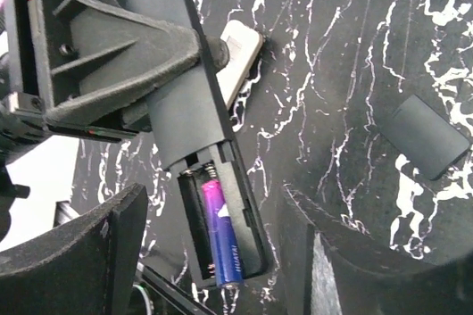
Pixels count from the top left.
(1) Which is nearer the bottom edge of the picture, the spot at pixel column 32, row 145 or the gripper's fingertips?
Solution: the gripper's fingertips
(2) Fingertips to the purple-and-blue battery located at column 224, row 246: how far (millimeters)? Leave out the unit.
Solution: 21
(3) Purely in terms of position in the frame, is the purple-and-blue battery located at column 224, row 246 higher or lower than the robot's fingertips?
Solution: lower
